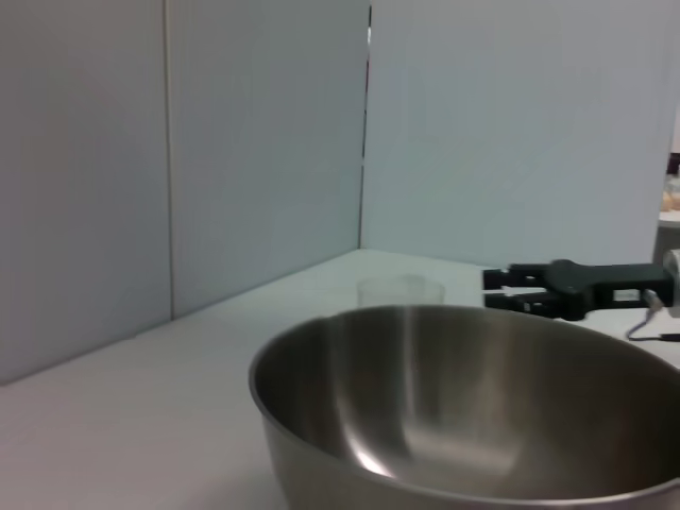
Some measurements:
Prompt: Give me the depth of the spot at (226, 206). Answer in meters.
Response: 0.688 meters

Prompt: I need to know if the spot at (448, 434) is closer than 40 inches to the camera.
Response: yes

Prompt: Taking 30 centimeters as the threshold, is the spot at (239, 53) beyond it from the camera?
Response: yes

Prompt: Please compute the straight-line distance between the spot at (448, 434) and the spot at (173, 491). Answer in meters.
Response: 0.171 meters

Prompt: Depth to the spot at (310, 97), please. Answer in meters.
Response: 0.788 meters

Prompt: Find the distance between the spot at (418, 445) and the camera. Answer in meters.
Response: 0.412 meters

